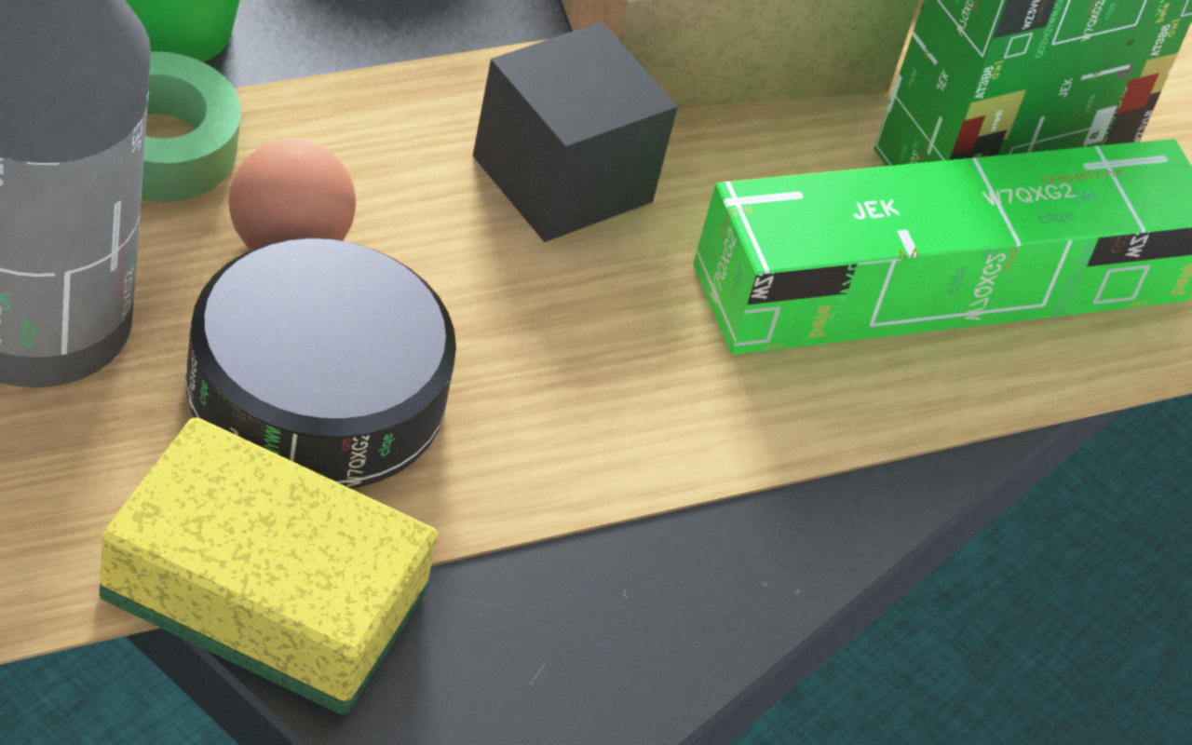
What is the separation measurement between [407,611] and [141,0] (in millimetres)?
262

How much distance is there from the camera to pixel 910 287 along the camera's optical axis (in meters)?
0.967

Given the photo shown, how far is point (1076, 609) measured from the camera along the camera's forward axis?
81.95 inches

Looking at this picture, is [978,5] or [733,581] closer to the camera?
[733,581]

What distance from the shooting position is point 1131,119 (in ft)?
3.412

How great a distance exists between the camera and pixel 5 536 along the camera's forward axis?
865 mm

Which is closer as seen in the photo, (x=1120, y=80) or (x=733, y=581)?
(x=733, y=581)

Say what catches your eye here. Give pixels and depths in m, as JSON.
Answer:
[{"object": "sponge", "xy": [266, 564], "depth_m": 0.834}, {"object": "ball", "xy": [291, 195], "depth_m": 0.929}]

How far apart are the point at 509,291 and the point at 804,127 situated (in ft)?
0.488

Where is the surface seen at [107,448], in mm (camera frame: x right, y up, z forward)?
(-155, -24, 895)

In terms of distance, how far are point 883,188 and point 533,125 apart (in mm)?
123

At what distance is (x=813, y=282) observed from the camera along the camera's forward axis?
949 millimetres

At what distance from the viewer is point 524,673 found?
86.6 centimetres

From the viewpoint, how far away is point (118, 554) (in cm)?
83.5

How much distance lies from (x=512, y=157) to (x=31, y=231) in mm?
198

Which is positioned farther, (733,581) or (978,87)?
(978,87)

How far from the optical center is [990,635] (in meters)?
2.052

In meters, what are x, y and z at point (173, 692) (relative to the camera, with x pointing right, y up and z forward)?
(-0.285, -0.216, 1.900)
